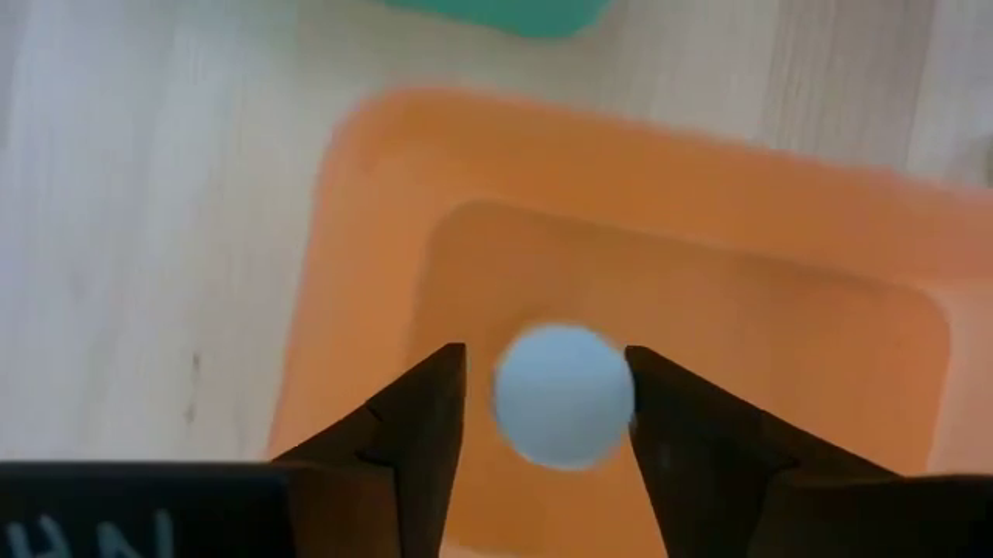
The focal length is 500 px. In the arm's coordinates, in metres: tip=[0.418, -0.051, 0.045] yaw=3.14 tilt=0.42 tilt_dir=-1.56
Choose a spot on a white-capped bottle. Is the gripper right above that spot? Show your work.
White-capped bottle: at (562, 394)
Going straight down, the gripper lands at: (547, 372)
Gap right in the picture ≈ 0.002 m
Gap up in the picture ≈ -0.003 m
Picture right, in the arm's axes = (cos(yaw), sin(yaw)) = (cos(3.14), sin(3.14)) = (-1.000, 0.002)
Picture up, in the arm's axes = (-sin(yaw), cos(yaw)) = (-0.002, -1.000)
Move = gap right × picture right + gap up × picture up = 0.002 × (-1.000, 0.002) + (-0.003) × (-0.002, -1.000) = (-0.002, 0.003) m
New position = tip + move = (0.418, -0.051) + (-0.002, 0.003) = (0.416, -0.048) m
Length of the move = √((-0.002)² + 0.003²) = 0.004 m
Lined up (within 0.02 m)? 0.004 < 0.02, so yes
